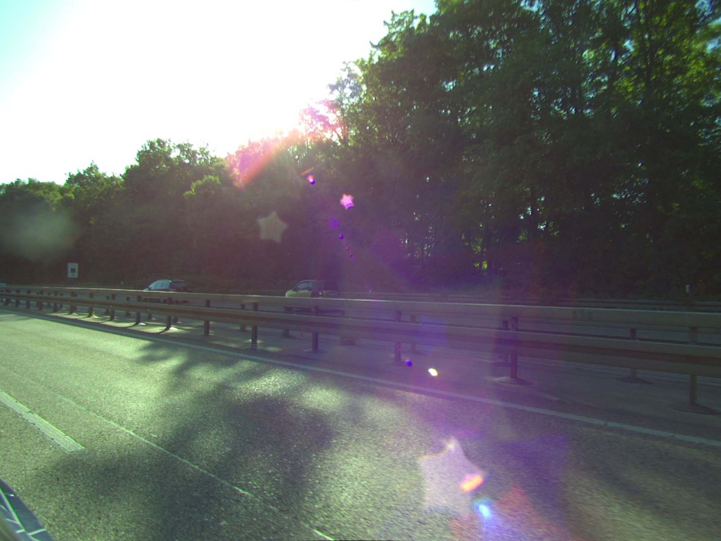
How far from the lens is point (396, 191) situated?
78.7 ft

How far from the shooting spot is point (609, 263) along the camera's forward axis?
810 inches

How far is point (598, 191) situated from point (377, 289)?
1528 cm

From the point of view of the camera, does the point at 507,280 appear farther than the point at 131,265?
No

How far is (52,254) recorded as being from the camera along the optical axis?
199ft

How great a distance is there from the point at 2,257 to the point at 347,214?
2808 inches

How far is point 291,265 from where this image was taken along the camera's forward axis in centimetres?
3650

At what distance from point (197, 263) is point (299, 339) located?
33328 millimetres

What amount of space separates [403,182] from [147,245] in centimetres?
3300

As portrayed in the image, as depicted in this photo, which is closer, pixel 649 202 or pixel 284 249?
pixel 649 202

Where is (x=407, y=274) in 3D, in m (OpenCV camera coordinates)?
(3.05, 0.25, 29.31)

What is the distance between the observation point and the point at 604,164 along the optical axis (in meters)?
18.6

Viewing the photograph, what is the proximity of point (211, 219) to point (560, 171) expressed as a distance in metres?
26.2

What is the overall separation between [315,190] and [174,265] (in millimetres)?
20502

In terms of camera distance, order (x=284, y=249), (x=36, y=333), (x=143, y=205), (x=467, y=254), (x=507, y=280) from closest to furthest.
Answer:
(x=36, y=333) → (x=507, y=280) → (x=467, y=254) → (x=284, y=249) → (x=143, y=205)

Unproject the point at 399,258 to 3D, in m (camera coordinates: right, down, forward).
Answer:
(2.51, -0.78, 29.20)

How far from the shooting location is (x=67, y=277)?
58.6 metres

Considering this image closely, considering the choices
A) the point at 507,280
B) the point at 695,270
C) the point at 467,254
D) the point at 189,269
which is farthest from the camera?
the point at 189,269

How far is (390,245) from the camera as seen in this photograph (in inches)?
1131

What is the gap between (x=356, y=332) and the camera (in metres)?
7.69

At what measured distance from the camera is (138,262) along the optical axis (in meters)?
49.1

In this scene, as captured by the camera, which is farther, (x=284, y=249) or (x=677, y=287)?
(x=284, y=249)

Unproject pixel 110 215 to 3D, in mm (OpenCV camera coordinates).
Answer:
(-33546, -7107, 59947)
